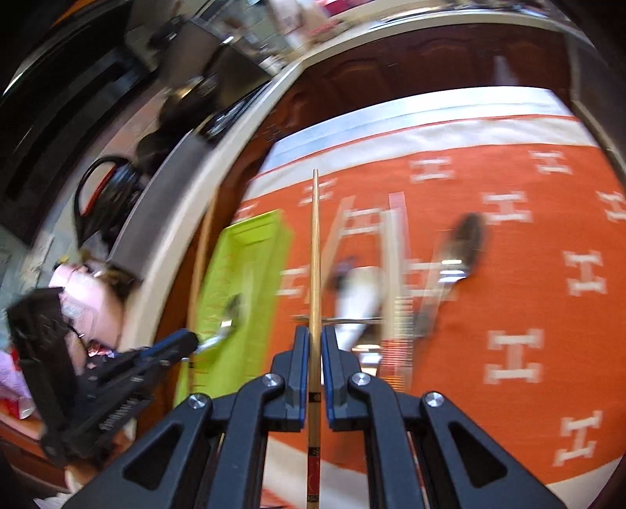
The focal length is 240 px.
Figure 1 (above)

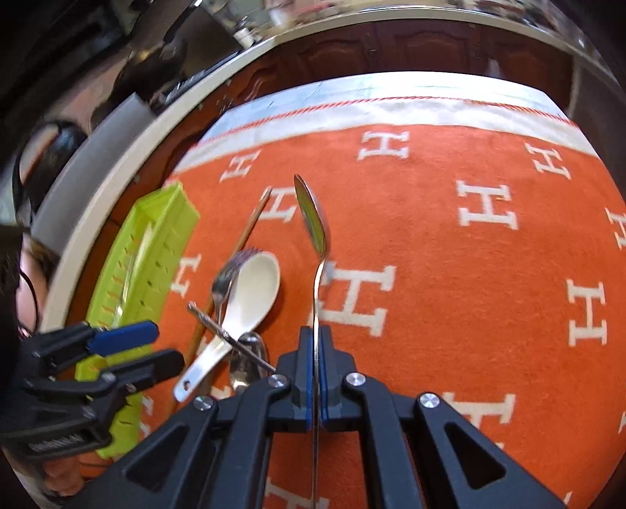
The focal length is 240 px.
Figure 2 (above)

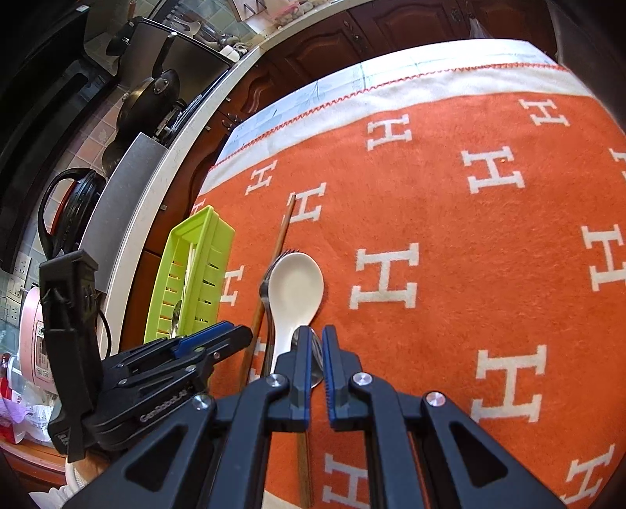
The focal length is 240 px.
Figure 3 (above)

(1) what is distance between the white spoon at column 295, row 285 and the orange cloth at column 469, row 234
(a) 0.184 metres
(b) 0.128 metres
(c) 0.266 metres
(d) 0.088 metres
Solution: (b)
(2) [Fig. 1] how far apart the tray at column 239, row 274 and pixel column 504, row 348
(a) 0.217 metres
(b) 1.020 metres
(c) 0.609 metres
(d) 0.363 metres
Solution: (d)
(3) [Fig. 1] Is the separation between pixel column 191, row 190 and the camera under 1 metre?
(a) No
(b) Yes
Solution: (b)
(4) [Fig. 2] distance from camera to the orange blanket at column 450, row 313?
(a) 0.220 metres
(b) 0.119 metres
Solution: (b)
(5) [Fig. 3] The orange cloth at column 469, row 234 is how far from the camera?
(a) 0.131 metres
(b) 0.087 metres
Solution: (a)
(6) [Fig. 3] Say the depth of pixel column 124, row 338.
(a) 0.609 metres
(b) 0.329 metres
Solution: (b)
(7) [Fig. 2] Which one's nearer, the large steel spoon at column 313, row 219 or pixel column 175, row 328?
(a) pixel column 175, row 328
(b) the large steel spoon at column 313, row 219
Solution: (b)
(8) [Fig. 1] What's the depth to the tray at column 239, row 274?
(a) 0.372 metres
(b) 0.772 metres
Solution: (a)
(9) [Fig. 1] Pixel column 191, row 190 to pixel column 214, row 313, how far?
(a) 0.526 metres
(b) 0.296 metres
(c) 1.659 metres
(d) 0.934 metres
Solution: (b)
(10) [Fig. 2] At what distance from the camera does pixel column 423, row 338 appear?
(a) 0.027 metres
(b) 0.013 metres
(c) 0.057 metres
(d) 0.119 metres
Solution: (d)
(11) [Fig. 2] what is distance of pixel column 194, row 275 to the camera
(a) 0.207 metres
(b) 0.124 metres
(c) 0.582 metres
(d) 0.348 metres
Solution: (a)
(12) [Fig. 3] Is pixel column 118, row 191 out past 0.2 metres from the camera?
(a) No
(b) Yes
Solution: (b)
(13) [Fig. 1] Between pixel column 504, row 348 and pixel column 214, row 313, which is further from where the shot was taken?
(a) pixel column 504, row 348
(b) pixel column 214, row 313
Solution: (b)
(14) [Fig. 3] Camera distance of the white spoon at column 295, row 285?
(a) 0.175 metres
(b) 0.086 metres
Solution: (a)
